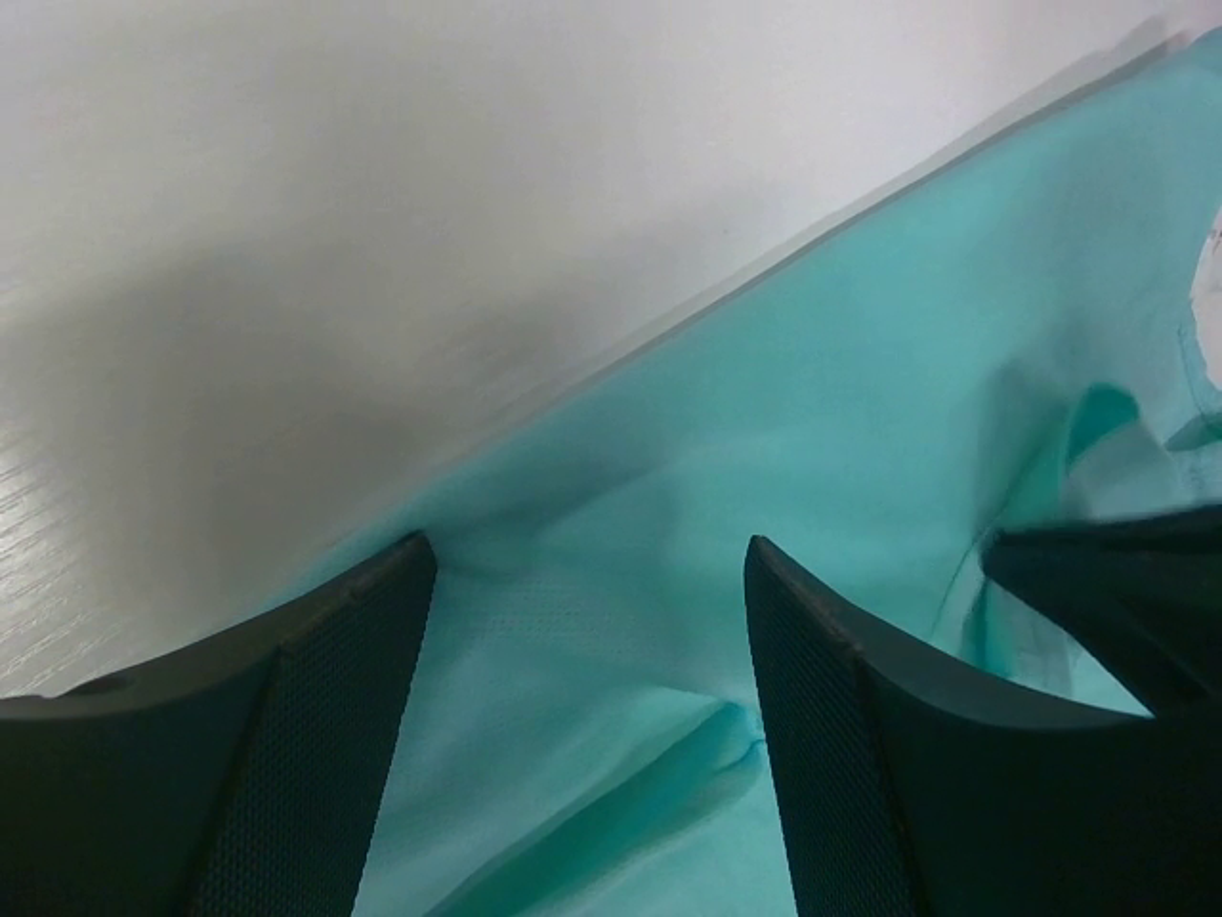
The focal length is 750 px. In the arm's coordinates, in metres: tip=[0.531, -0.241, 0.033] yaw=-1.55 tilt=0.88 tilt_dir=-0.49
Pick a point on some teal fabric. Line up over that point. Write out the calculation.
Teal fabric: pixel (969, 363)
Going straight down, the gripper lands at: (548, 534)
Offset right in the picture ≈ 0.145 m
Offset up in the picture ≈ 0.036 m
Picture right, in the arm's axes = (cos(yaw), sin(yaw)) = (cos(-1.55), sin(-1.55)) = (0.021, -1.000)
Picture up, in the arm's axes = (-sin(yaw), cos(yaw)) = (1.000, 0.021)
Move = offset right × picture right + offset up × picture up = 0.145 × (0.021, -1.000) + 0.036 × (1.000, 0.021) = (0.039, -0.144) m
Target = tip + move = (0.531, -0.241) + (0.039, -0.144) = (0.570, -0.385) m
Length of the move = √(0.039² + (-0.144)²) = 0.149 m
Already lined up (within 0.02 m)? 0.149 ≥ 0.02, so no
